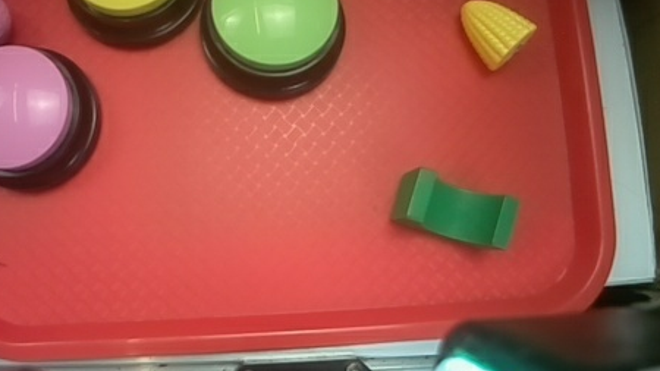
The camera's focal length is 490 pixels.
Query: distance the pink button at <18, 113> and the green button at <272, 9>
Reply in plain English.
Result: approx 15.2cm
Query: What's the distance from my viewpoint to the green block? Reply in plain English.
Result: Roughly 28.7cm.
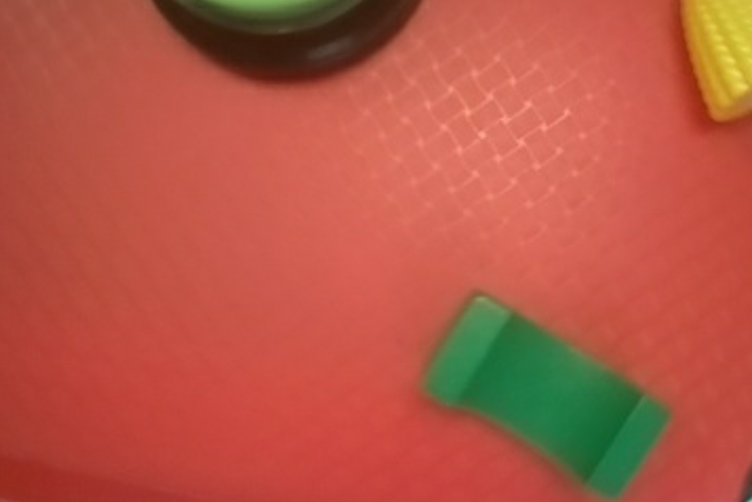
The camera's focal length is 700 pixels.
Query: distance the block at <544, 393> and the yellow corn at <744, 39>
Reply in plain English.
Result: approx 11.1cm
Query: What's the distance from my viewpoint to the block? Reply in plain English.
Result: Roughly 19.7cm.
